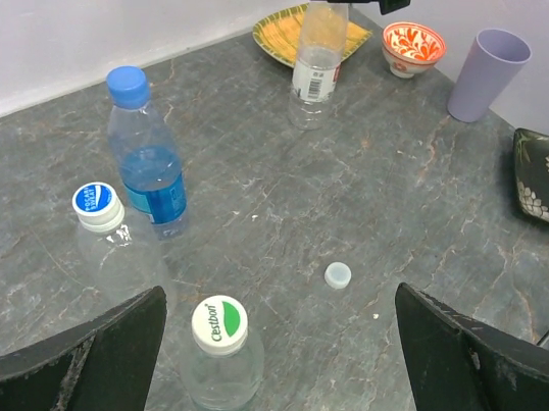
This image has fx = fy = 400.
How far does the blue-labelled bottle at (140,137) sit from the very short bottle at (117,240)? A rough figure will do. Answer in a sentence. They're about 11 centimetres apart.
